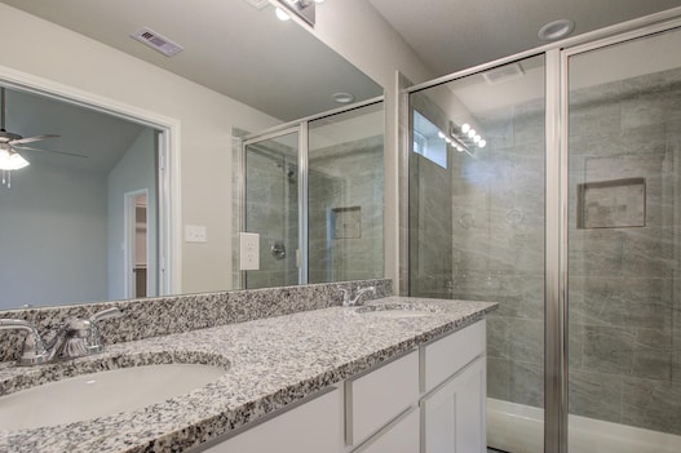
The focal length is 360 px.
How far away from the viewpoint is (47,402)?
2.07 feet

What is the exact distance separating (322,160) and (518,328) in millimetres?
1754

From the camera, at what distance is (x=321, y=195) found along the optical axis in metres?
1.66

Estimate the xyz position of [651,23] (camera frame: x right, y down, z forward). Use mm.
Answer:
(1354, -878, 1572)

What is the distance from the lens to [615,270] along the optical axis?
2.11 m

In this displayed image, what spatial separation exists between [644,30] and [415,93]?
1.10 m

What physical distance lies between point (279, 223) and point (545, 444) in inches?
64.7

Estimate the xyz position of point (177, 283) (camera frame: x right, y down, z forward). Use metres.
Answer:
(-0.46, 0.16, 1.02)

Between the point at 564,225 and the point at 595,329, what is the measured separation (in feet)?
3.01

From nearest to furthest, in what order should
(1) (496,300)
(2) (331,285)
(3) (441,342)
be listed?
(3) (441,342), (2) (331,285), (1) (496,300)

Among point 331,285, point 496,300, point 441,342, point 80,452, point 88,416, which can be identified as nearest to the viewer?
point 80,452

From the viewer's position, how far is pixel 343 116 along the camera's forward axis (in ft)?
5.79

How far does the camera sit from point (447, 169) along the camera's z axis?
254 cm

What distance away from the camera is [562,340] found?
66.1 inches

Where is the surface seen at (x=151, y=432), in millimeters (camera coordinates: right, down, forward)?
(-217, 238, 409)

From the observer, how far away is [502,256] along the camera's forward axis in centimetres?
242

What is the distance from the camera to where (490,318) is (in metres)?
2.43

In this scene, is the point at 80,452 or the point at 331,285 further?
the point at 331,285

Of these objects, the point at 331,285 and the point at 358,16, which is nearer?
the point at 331,285

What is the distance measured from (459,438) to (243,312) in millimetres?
873

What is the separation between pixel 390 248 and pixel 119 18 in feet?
5.07

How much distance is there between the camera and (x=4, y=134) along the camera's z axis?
0.74m

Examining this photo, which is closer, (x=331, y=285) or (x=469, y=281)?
(x=331, y=285)
